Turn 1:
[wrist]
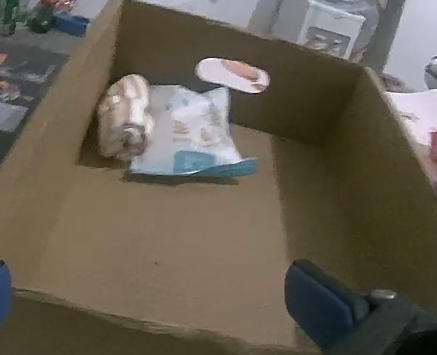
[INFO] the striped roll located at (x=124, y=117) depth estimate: 40.9 centimeters
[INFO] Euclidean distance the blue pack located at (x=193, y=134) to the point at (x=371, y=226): 18.7 centimeters
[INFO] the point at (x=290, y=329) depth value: 34.3 centimeters
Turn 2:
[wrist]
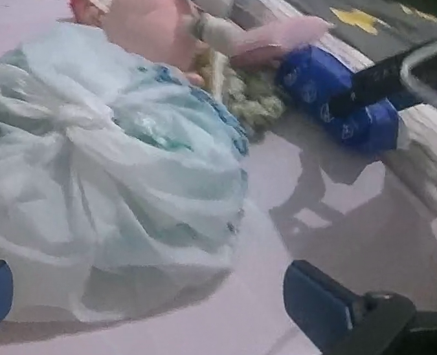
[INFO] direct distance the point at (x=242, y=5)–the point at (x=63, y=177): 40.1 centimeters
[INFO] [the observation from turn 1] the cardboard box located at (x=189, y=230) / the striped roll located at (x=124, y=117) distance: 11.2 centimeters
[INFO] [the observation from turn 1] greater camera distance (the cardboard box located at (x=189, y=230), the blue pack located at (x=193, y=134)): The blue pack
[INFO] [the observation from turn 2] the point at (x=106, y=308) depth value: 27.4 centimeters
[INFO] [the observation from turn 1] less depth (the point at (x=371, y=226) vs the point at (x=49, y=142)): The point at (x=49, y=142)
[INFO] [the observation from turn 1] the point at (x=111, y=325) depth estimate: 19.3 centimeters
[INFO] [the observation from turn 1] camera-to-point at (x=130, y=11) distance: 47.6 centimeters
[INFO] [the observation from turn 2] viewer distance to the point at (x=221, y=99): 40.8 centimeters
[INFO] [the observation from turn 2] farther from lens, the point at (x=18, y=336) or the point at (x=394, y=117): The point at (x=394, y=117)
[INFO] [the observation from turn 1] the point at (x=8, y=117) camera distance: 52.4 centimeters
